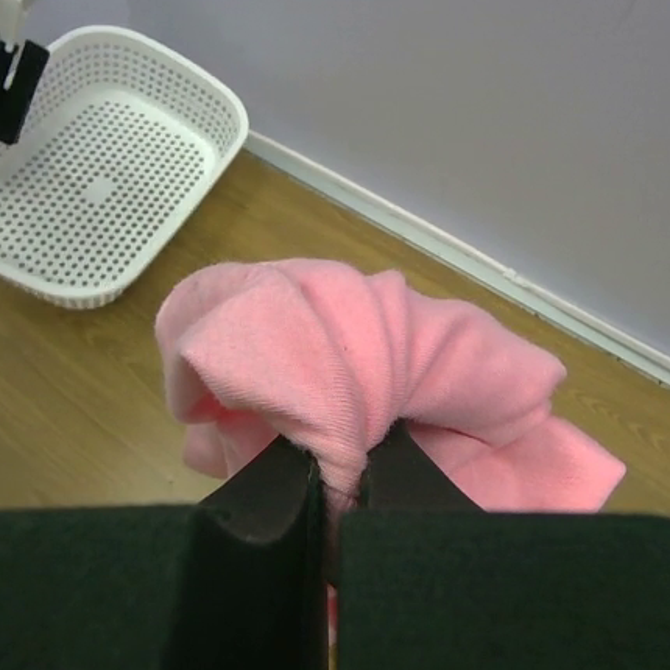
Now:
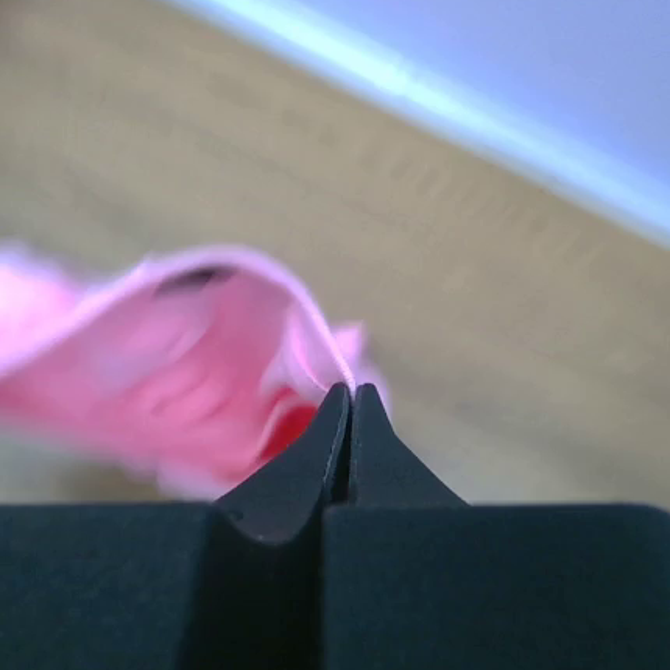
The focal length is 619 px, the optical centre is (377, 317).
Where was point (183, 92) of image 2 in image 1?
hidden
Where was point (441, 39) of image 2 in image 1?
[572, 245]
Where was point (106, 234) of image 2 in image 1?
hidden
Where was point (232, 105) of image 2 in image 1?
hidden
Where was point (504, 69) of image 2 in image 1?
[629, 275]
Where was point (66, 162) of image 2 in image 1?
hidden
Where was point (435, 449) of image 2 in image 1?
hidden
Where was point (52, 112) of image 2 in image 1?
hidden
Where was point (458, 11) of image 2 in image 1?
[591, 226]
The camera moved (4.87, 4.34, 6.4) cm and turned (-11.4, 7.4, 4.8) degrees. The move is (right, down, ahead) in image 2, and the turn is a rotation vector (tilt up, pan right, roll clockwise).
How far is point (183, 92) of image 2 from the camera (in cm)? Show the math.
In image 1: hidden, so can't triangulate
Estimated depth ≈ 61.5 cm
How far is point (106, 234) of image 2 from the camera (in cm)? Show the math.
In image 1: hidden, so can't triangulate
Estimated depth ≈ 54.6 cm
